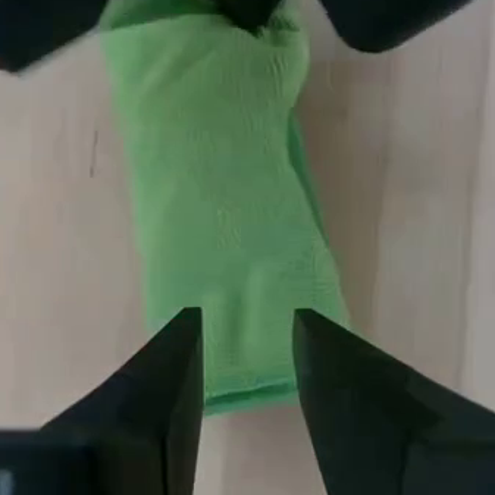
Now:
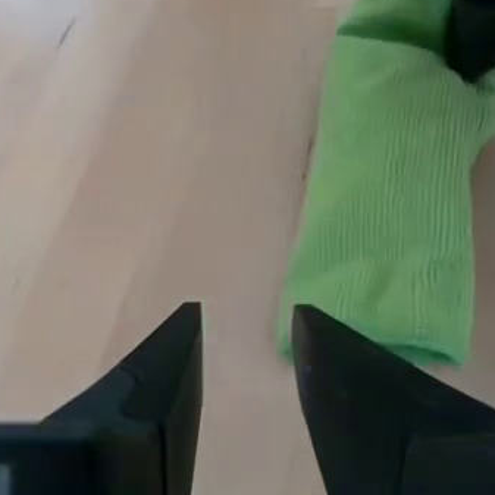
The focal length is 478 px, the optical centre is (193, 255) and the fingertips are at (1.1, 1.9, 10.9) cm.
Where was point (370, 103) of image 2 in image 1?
[160, 103]
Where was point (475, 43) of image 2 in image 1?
out of view
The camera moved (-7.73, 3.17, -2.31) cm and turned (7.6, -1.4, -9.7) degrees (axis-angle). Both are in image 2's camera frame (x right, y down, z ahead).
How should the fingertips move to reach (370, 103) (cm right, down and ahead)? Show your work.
In image 1: (160, 103)
Lens distortion: small
Corrected for the turn = (160, 103) rotated by (-7.6, 1.4, 9.7) degrees = (193, 168)
Disparity in x = 193 − 370 = -177 px
Pixels from centre = 193 − 193 = 0 px
Depth = (focal length × move right − pixels from centre × move ahead) ÷ disparity = (478 × (-7.73) − 0 × (-2.31)) ÷ (-177) = (-3694.94 − 0) ÷ (-177) = -3694.94 ÷ (-177) = 20.9 cm
Right of the camera = (x − centre x) × depth ÷ focal length = (370 − 193) × 20.9 ÷ 478 = 7.7 cm
Down from the camera = (y − centre y) × depth ÷ focal length = (103 − 255) × 20.9 ÷ 478 = -6.6 cm
From the fingertips = (right, down, depth) − fingertips = (7.7, -6.6, 20.9) − (1.1, 1.9, 10.9) = (6.6, -8.5, 10.0) cm
Between the fingers? no
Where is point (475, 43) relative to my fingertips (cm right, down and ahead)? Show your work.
In image 1: out of view, so can't triangulate
Depth ≈ 19.4 cm
Right of the camera ≈ 11.6 cm
Down from the camera ≈ -8.7 cm
From the fingertips = (right, down, depth) − fingertips = (11.6, -8.7, 19.4) − (1.1, 1.9, 10.9) = (10.5, -10.6, 8.5) cm
Between the fingers? no
